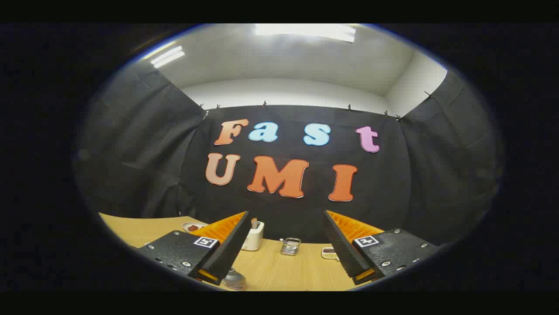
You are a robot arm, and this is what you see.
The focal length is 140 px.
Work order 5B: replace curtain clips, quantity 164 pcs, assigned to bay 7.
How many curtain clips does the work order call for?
164 pcs
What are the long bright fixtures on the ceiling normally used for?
Lighting the room.
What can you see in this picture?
Colourful letters on a black curtain, ceiling lights, two gripper fingers, and a wooden table with a white container and a few small items.
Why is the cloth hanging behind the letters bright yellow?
It isn't yellow; the cloth is black.
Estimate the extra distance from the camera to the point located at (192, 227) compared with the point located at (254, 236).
approximately 12.4 cm
